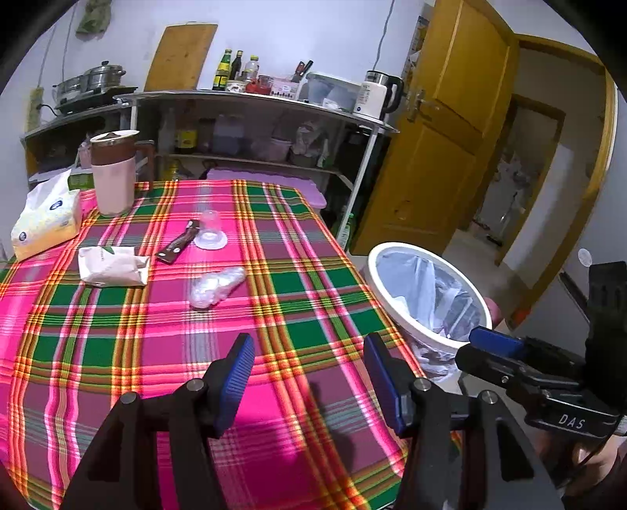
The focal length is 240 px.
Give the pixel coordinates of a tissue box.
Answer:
[46, 219]

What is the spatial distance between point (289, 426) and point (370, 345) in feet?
0.353

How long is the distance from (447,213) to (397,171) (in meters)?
0.579

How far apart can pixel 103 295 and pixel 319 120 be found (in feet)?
3.690

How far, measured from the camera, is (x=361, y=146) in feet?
3.890

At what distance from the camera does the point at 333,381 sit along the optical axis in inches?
7.86

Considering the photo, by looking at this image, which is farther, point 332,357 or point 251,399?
point 332,357

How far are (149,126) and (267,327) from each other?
116.5 cm

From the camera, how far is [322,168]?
3.978 feet

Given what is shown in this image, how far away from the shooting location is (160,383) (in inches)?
5.98

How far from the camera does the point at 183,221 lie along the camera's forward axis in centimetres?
33.1

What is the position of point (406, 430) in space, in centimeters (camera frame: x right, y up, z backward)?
(3.0, -4.9, -6.0)

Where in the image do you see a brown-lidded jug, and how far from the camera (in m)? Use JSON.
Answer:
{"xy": [114, 174], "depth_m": 0.254}

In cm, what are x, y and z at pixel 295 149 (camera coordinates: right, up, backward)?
(-8.1, 64.1, -111.9)

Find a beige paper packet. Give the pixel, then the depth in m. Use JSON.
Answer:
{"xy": [111, 270], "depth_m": 0.186}

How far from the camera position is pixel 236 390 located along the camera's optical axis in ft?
0.284

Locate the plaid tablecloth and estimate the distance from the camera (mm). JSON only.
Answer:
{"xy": [164, 337], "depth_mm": 185}

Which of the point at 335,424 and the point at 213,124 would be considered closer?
the point at 335,424

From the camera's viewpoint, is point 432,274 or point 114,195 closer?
point 114,195

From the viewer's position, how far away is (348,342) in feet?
0.782

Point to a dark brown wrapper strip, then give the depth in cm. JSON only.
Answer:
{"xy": [177, 246], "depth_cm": 27.0}

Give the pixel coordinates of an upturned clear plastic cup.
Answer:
[210,232]

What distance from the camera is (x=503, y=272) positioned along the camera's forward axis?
1942mm
